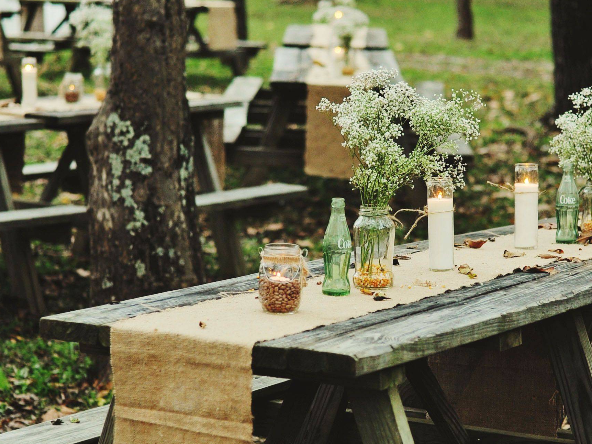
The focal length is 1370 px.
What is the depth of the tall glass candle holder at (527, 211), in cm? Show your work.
Edge pixels: (526, 162), (526, 248)
Physical size ≈ 28.5 cm
Apparent size = 248 - 162 = 86 px
Distance = focal length × physical size / apparent size = 1370 × 28.5 / 86 = 454.0 cm
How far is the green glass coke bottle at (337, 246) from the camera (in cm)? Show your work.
Edge pixels: (337, 197), (337, 296)
Physical size ≈ 27.7 cm
Apparent size = 296 - 197 = 99 px
Distance = focal length × physical size / apparent size = 1370 × 27.7 / 99 = 383.3 cm
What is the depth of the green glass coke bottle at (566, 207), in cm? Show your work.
Edge pixels: (568, 161), (568, 243)
Physical size ≈ 28.2 cm
Apparent size = 243 - 161 = 82 px
Distance = focal length × physical size / apparent size = 1370 × 28.2 / 82 = 471.1 cm
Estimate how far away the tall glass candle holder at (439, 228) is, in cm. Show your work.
Edge pixels: (440, 175), (442, 270)
Physical size ≈ 28.3 cm
Apparent size = √((442 - 440)² + (270 - 175)²) = 95 px
Distance = focal length × physical size / apparent size = 1370 × 28.3 / 95 = 408.1 cm
